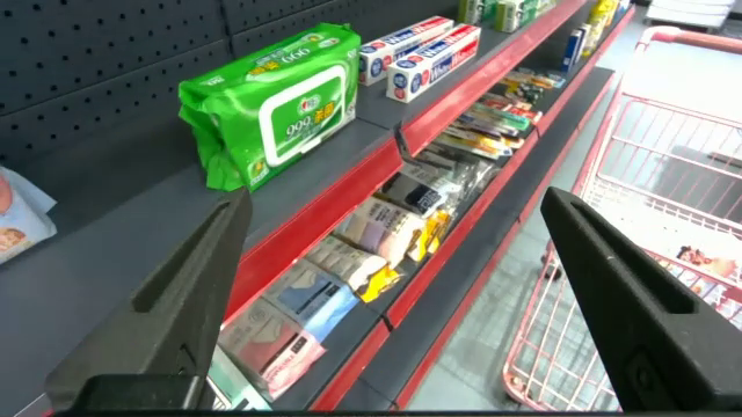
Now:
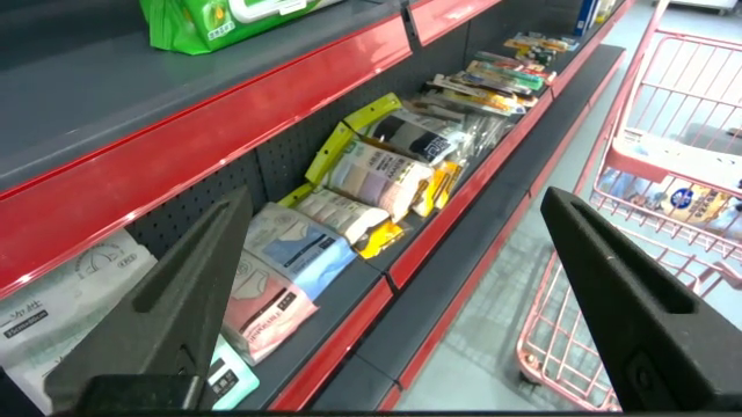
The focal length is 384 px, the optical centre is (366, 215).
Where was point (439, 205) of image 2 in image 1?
[431, 250]
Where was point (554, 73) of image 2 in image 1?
[540, 113]
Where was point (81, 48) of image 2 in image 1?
[152, 184]
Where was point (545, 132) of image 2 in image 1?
[535, 159]
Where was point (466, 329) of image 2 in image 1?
[458, 351]
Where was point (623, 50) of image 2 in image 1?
[612, 72]
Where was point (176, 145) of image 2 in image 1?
[235, 284]
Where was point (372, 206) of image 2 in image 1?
[372, 254]
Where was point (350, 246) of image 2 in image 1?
[353, 292]
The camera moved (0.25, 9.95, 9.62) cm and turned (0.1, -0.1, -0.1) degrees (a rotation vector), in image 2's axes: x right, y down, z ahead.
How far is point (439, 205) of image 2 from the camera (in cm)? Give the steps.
In image 1: (431, 250)
Lens distortion: small
Corrected for the turn = (431, 250) rotated by (-0.1, 0.1, 0.1) degrees = (432, 251)
Shift in y = 251 − 205 = 46 px
Pixels from centre = 251 − 215 = 36 px
Depth = (focal length × move down − pixels from centre × move ahead) / shift = (384 × 9.95 − 36 × 9.62) / 46 = (3820.8 − 346.32) / 46 = 3474.48 / 46 = 75.5 cm
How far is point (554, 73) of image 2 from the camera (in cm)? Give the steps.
In image 1: (540, 113)
Lens distortion: small
Corrected for the turn = (540, 113) rotated by (-0.1, 0.1, 0.1) degrees = (541, 114)
Shift in y = 114 − 73 = 41 px
Pixels from centre = 114 − 215 = -101 px
Depth = (focal length × move down − pixels from centre × move ahead) / shift = (384 × 9.95 − (-101) × 9.62) / 41 = (3820.8 − (-971.62)) / 41 = 4792.42 / 41 = 116.9 cm
